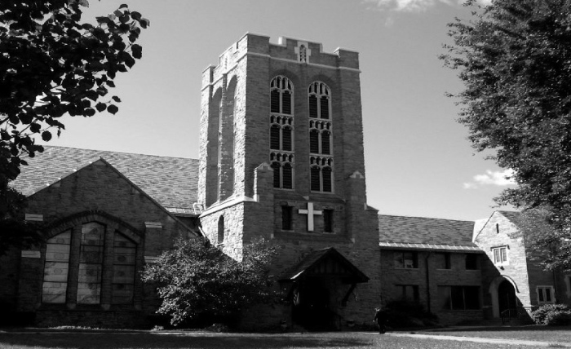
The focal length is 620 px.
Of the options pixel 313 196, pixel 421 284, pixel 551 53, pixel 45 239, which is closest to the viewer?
pixel 551 53

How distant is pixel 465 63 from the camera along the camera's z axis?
844 inches

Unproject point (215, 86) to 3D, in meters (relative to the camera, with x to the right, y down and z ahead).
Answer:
(-4.58, -5.76, 40.91)

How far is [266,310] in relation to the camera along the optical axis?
32.3 metres

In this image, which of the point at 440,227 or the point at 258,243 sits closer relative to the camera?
the point at 258,243

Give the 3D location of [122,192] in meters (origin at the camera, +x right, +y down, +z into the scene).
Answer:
(-8.25, 0.89, 31.53)

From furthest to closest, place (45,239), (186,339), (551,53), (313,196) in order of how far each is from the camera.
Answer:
1. (313,196)
2. (45,239)
3. (186,339)
4. (551,53)

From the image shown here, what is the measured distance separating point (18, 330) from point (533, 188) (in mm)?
19600

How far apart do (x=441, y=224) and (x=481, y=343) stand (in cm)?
2859

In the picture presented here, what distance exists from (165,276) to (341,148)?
13563 millimetres

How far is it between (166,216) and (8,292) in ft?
26.8

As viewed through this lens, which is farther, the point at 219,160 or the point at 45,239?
the point at 219,160

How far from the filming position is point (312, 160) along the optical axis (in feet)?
121

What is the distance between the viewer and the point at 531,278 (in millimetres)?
41125

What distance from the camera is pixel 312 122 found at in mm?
37438

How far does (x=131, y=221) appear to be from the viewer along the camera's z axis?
31328mm

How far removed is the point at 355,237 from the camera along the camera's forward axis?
35250mm

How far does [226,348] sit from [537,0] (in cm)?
1324

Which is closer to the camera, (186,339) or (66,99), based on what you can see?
(66,99)

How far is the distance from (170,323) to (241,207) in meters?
7.31

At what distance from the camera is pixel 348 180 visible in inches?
1430

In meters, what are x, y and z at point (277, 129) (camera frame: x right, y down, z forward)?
(-0.46, -2.67, 36.72)

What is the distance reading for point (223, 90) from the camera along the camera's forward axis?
3916cm
